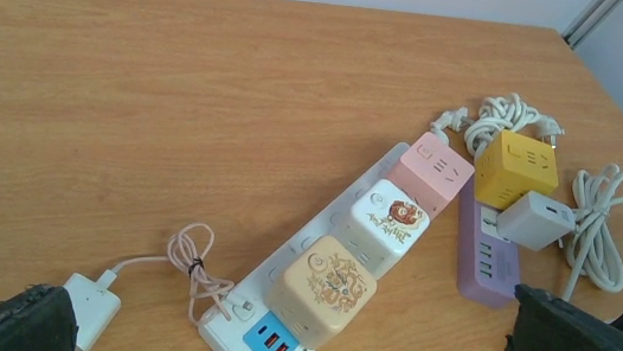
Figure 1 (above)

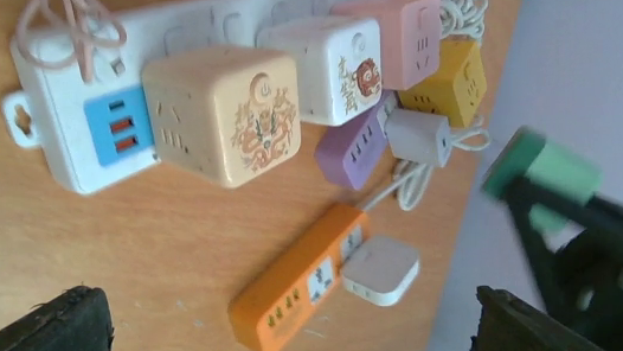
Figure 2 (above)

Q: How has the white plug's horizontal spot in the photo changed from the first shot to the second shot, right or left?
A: Left
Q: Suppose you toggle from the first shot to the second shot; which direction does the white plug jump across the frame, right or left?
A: Left
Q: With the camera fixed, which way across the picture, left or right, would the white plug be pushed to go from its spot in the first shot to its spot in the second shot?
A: Left
